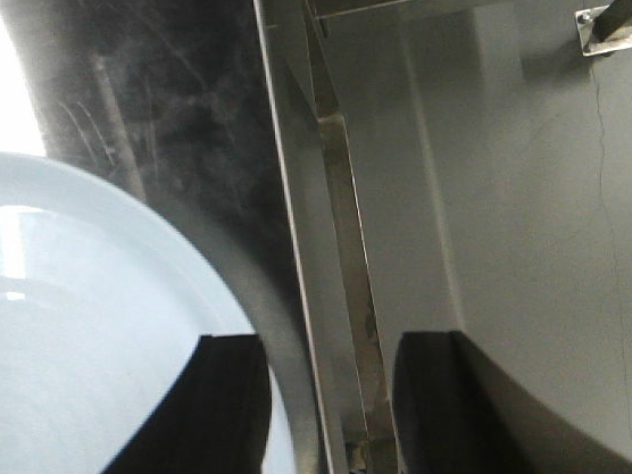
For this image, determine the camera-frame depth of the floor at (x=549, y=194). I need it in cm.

91.7 cm

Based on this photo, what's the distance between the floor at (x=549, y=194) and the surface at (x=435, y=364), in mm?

895 mm

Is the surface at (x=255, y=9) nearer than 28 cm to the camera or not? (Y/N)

Y

